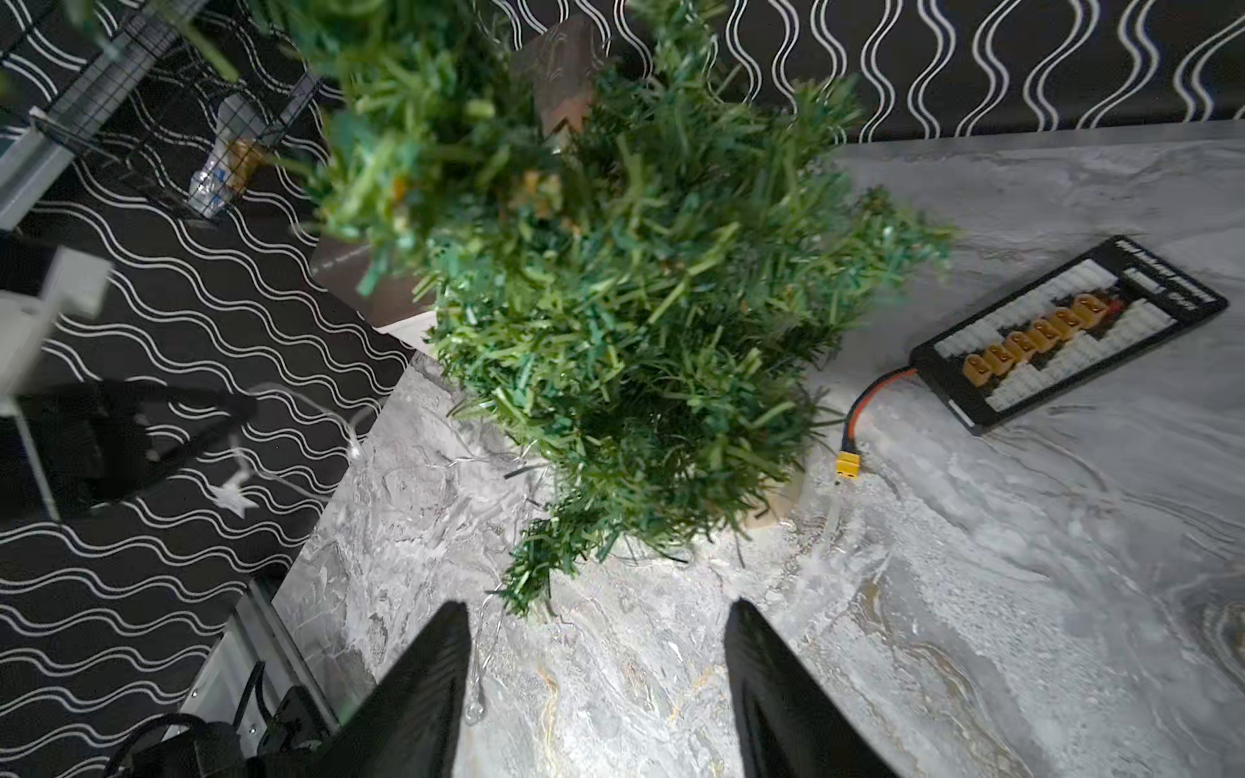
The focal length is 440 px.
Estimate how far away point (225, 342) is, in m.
0.55
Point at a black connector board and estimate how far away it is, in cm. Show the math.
Pixel: (1113, 303)
Edge pixels: (1040, 277), (1092, 376)
Apparent size = √((1092 - 1040)² + (376 - 277)²) = 112 px
True size ≈ 7.0 cm
Distance = focal length · true size / apparent size = 440 · 7.0 / 112 = 27.5 cm
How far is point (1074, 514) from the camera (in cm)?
26.2
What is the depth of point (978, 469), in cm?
29.2
